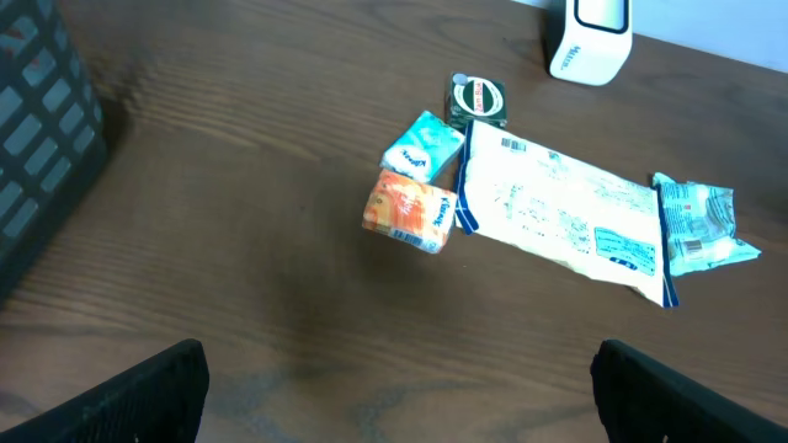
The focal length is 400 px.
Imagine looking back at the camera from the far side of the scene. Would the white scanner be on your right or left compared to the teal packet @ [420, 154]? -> left
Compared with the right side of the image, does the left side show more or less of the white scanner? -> less
